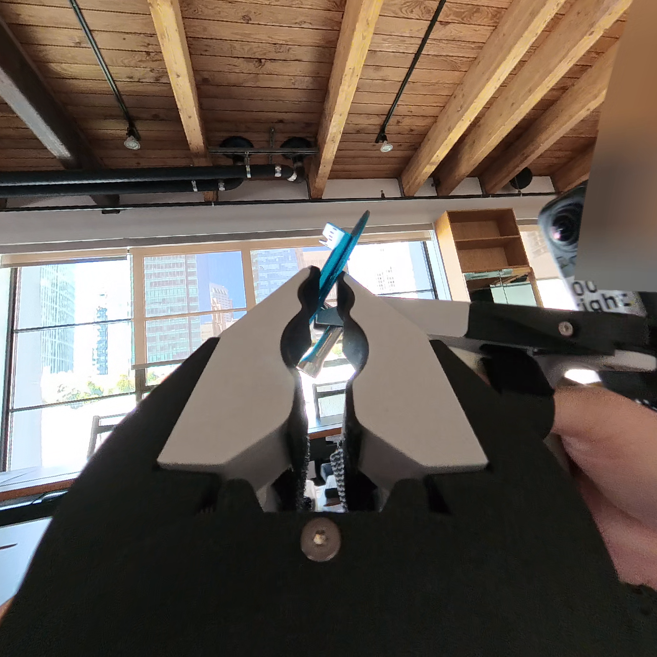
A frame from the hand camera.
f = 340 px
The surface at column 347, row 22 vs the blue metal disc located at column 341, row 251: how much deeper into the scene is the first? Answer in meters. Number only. 2.01
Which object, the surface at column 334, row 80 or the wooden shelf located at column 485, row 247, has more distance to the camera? wooden shelf located at column 485, row 247
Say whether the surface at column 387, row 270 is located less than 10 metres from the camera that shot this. Yes
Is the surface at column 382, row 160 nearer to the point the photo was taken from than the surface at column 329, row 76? No
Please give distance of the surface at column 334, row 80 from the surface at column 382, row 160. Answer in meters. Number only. 1.49
